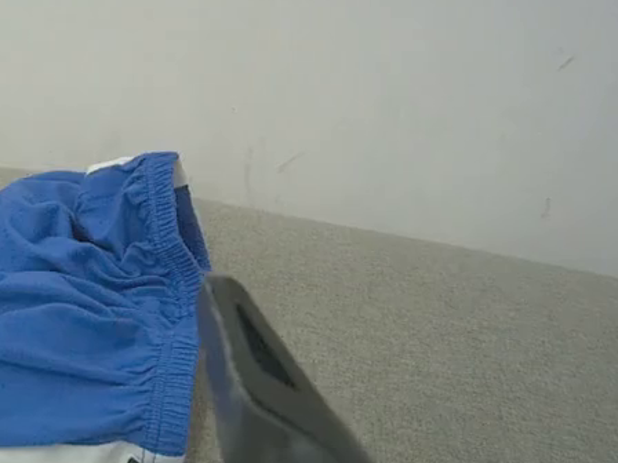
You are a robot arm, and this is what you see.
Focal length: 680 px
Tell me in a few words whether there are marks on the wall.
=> Yes, a few scuff marks.
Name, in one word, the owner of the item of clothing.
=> Unknown; the photo can't show that.
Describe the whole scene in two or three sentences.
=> A crumpled blue garment with white trim and an elastic waistband lies at the left on a grey-beige textured surface. Behind it is a plain pale wall with a few scuff marks. A blurry dark grey gripper part reaches in from the bottom of the view.
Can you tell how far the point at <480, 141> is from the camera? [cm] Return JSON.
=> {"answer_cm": 67.1}
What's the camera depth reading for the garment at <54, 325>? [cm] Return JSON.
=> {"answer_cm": 28.7}
